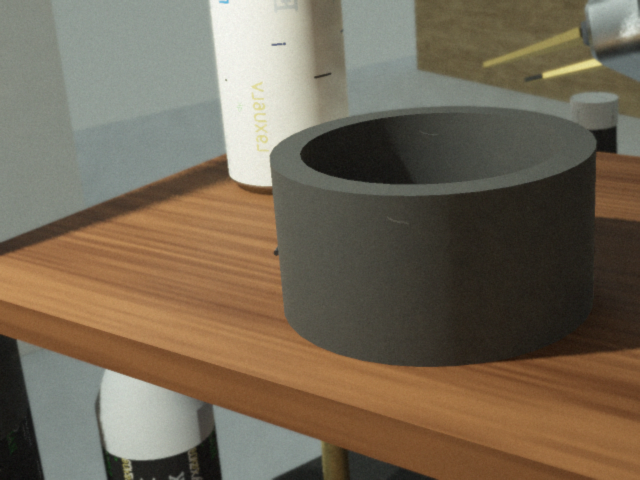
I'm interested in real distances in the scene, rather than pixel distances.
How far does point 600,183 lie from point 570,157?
13.5 cm

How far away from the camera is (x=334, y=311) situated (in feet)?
0.907

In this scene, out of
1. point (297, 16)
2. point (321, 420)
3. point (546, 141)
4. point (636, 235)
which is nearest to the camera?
point (321, 420)

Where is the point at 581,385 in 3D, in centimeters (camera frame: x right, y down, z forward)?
(6.6, 3.6, 25.5)

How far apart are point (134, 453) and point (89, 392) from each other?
2091 millimetres

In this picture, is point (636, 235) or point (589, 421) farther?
point (636, 235)

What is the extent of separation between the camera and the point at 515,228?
25.9cm

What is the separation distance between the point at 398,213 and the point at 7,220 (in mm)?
2507

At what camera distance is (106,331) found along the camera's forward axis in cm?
30.7

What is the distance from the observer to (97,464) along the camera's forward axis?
7.255 feet

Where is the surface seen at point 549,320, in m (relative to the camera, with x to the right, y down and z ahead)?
(0.062, 0.022, 0.274)

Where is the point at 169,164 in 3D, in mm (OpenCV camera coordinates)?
(-656, -329, 4429)

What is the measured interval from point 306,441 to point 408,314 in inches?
79.31

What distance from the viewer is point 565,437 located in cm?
23.3

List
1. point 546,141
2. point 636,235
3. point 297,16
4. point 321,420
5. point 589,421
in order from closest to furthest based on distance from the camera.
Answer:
point 589,421
point 321,420
point 546,141
point 636,235
point 297,16

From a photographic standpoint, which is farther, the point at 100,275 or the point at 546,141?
the point at 100,275

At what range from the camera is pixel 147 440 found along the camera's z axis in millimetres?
503

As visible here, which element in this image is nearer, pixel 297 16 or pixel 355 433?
pixel 355 433

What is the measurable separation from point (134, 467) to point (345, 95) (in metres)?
0.221

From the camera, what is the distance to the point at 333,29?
0.404m

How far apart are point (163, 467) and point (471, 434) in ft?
0.992

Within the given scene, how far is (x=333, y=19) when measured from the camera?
1.323ft

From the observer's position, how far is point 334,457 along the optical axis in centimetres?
59.8
